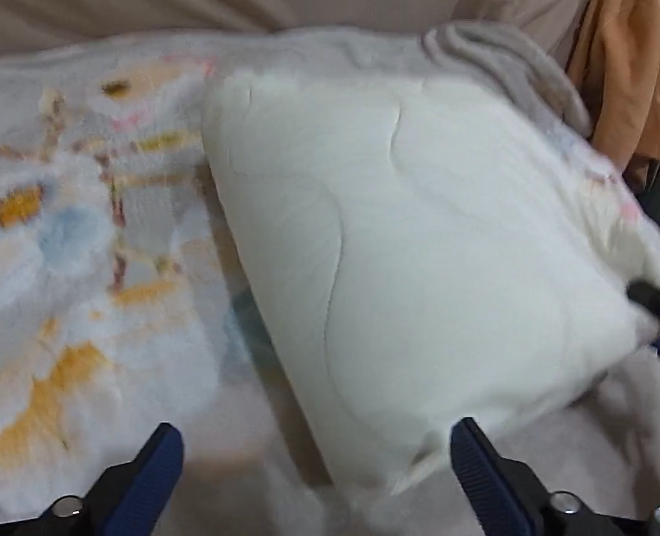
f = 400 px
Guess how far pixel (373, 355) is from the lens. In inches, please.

6

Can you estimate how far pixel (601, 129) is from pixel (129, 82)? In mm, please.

818

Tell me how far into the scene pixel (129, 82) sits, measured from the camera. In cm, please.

40

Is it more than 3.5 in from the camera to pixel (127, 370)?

Yep

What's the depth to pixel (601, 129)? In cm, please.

63

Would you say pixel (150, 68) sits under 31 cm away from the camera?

Nope

